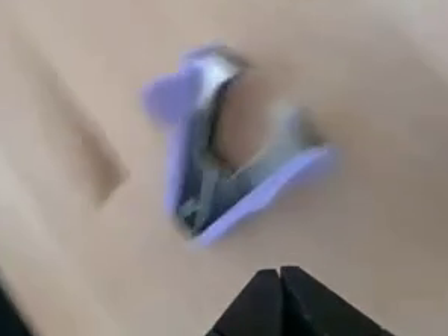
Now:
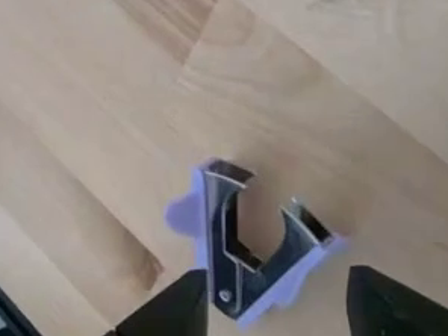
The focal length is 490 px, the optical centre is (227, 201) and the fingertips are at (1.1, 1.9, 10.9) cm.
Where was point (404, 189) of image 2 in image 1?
[405, 111]
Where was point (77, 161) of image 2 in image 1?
[53, 46]
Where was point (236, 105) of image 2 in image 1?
out of view
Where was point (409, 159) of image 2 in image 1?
[417, 78]
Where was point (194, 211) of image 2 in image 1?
[177, 98]
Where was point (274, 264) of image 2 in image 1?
[249, 173]
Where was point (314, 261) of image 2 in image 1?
[293, 172]
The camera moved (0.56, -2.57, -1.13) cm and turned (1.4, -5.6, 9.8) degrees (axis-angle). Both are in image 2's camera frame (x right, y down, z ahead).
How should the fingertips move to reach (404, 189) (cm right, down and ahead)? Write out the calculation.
Match in image 1: (405, 111)
Lens distortion: small
Corrected for the turn = (405, 111) rotated by (-1.4, 5.6, -9.8) degrees = (442, 86)
Disparity in y = 86 − 189 = -103 px
Pixels from centre = 86 − 201 = -115 px
Depth = (focal length × move down − pixels from centre × move ahead) ÷ disparity = (490 × (-2.57) − (-115) × (-1.13)) ÷ (-103) = (-1259.3 − 129.95) ÷ (-103) = -1389.25 ÷ (-103) = 13.5 cm
Right of the camera = (x − centre x) × depth ÷ focal length = (404 − 227) × 13.5 ÷ 490 = 4.9 cm
Down from the camera = (y − centre y) × depth ÷ focal length = (189 − 201) × 13.5 ÷ 490 = -0.3 cm
Offset = (right, down, depth) − fingertips = (4.9, -0.3, 13.5) − (1.1, 1.9, 10.9) = (3.8, -2.2, 2.6) cm
Between the fingers? no
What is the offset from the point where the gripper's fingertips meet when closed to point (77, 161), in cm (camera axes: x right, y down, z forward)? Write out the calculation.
Match in image 1: (53, 46)
Lens distortion: small
Corrected for the turn = (53, 46) rotated by (-1.4, 5.6, -9.8) degrees = (84, 90)
Disparity in y = 90 − 161 = -71 px
Pixels from centre = 90 − 201 = -111 px
Depth = (focal length × move down − pixels from centre × move ahead) ÷ disparity = (490 × (-2.57) − (-111) × (-1.13)) ÷ (-71) = (-1259.3 − 125.43) ÷ (-71) = -1384.73 ÷ (-71) = 19.5 cm
Right of the camera = (x − centre x) × depth ÷ focal length = (77 − 227) × 19.5 ÷ 490 = -6.0 cm
Down from the camera = (y − centre y) × depth ÷ focal length = (161 − 201) × 19.5 ÷ 490 = -1.6 cm
Offset = (right, down, depth) − fingertips = (-6.0, -1.6, 19.5) − (1.1, 1.9, 10.9) = (-7.1, -3.5, 8.6) cm
Between the fingers? no
